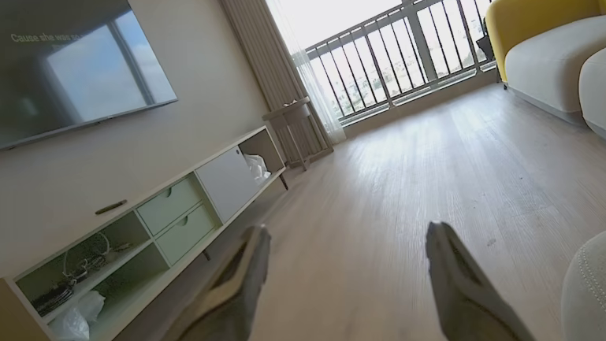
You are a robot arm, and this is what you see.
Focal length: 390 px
Which is farther out, the large dark flat television near (31, 46) or point (171, 168)? Reply in plain English.
=> Point (171, 168) is farther.
Tell me if point (287, 109) is nearer to the camera than 6 metres. Yes or no?
=> yes
I need the actual distance from point (287, 109) to the large dark flat television near (31, 46), not the on-screen one. I need it in m. Reply in plain English.
=> About 1.81 metres.
